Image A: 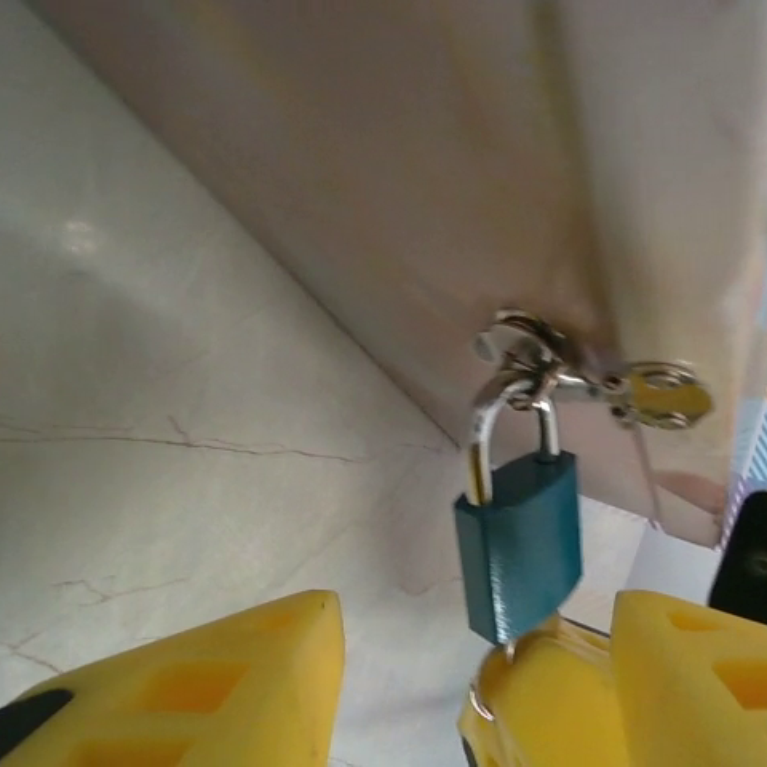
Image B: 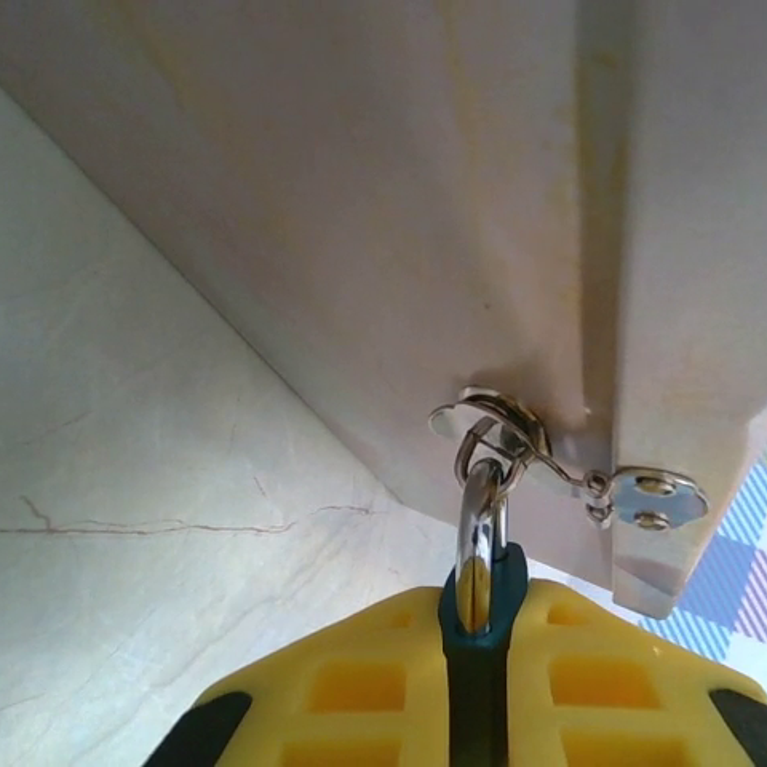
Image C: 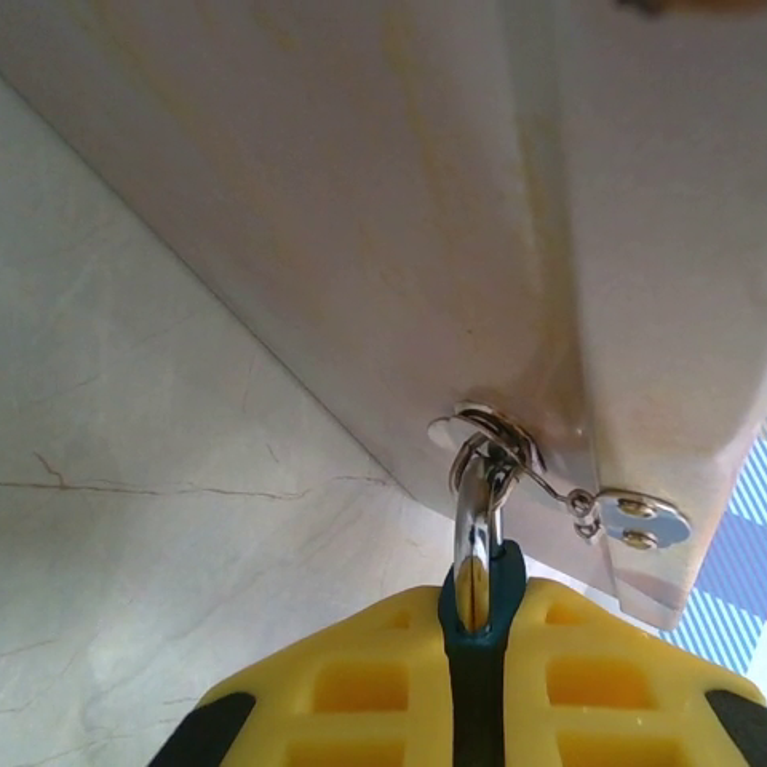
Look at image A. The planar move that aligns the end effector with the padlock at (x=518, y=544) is 0.006 meters to the right and 0.008 meters up.
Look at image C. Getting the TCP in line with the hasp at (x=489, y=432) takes 0.002 meters to the right and 0.028 meters up.
